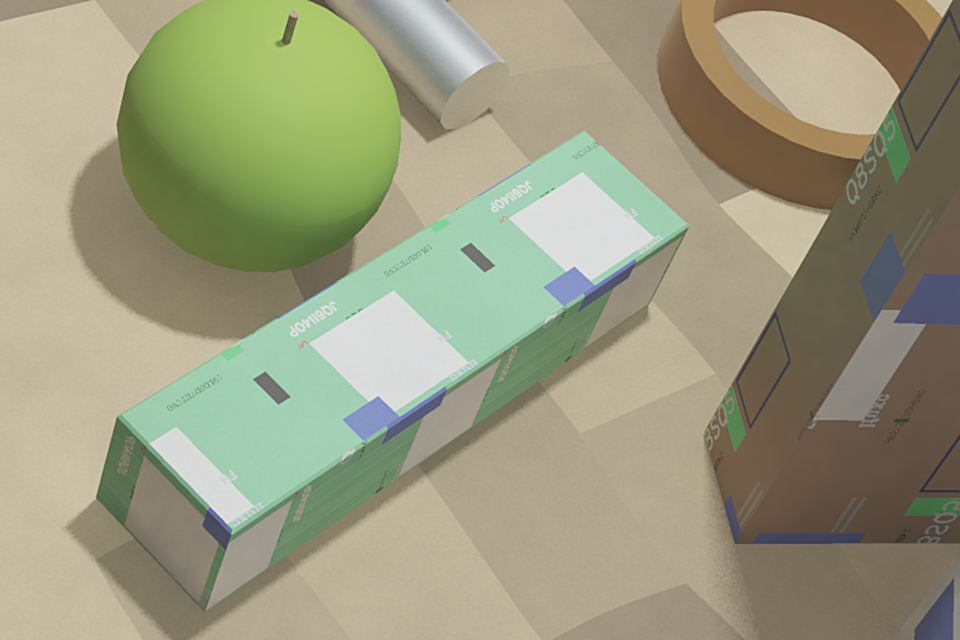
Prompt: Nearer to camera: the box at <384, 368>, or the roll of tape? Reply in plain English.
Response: Looking at the box at <384, 368> and the roll of tape, what sits nearer the lens is the box.

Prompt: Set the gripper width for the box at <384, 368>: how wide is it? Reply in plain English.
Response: To fit around the box at <384, 368>, the fingers should spread 5.5cm.

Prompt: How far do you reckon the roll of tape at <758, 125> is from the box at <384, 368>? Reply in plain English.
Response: The straight-line distance between the roll of tape at <758, 125> and the box at <384, 368> is 17.4cm.

